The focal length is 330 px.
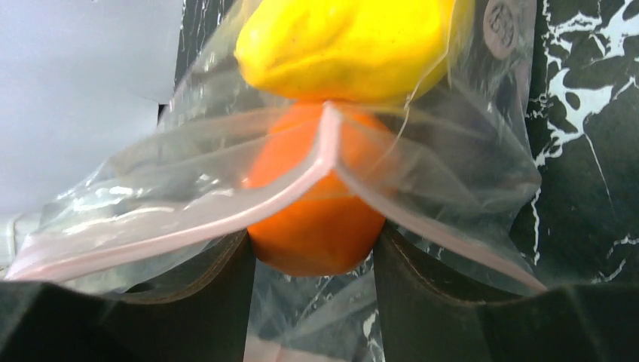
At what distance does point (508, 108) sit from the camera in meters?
0.179

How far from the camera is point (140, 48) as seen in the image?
0.591m

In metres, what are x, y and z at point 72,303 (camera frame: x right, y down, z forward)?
(-0.030, 0.014, 0.039)

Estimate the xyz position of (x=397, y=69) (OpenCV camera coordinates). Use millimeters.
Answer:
(24, -36, 103)

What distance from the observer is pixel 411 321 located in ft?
0.267

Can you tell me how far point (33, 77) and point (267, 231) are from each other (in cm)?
64.2

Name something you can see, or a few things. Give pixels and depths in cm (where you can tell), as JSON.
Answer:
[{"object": "zip-top bag", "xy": [467, 151]}, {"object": "pink zipper", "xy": [188, 226]}, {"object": "round orange fruit", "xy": [316, 219], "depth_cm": 11.1}]

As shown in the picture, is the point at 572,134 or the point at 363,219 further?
the point at 572,134

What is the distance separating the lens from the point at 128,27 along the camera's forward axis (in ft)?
1.850

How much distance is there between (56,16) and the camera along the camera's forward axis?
1.658 ft

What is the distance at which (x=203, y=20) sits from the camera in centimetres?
50.9

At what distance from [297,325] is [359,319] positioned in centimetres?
10.2

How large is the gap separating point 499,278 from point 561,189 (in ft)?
0.203

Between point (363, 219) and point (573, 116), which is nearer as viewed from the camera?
point (363, 219)

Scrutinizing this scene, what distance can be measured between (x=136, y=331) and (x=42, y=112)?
702 millimetres

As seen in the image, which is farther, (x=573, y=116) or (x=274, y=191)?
(x=573, y=116)

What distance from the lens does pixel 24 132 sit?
564 millimetres

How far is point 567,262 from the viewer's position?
0.170 metres
